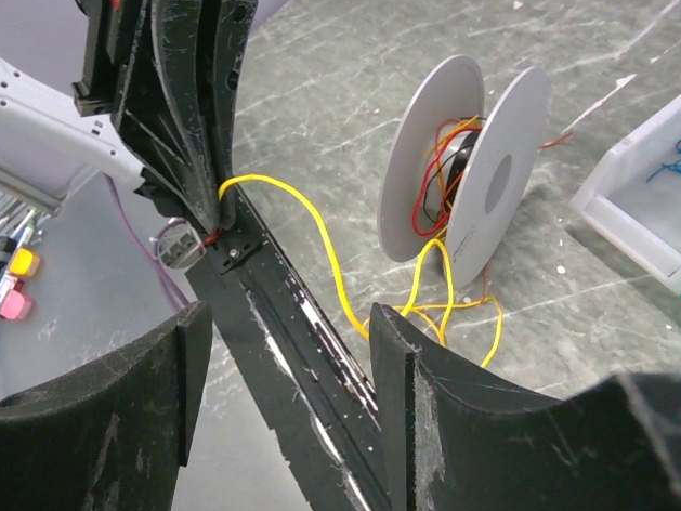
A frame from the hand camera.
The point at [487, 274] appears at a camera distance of 505 millimeters.
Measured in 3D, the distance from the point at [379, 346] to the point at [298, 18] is 758 millimeters.
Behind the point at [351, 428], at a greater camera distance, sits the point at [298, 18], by 265 millimeters.
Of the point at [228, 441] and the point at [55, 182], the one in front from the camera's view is the point at [228, 441].
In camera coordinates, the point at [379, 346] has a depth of 126 millimeters.
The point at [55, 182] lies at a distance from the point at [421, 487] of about 901 millimeters.
